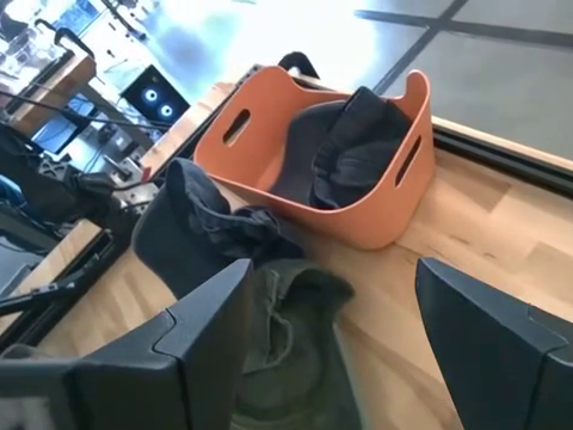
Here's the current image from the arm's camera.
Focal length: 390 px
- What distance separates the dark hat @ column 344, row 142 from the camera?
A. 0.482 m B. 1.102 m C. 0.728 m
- A
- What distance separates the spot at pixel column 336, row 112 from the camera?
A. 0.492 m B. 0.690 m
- A
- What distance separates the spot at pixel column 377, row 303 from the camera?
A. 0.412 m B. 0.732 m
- A
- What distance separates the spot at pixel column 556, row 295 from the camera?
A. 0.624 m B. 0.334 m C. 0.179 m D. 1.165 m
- B
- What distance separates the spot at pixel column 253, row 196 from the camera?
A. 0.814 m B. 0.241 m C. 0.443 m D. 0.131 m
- C
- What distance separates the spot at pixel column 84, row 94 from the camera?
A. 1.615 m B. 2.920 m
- A
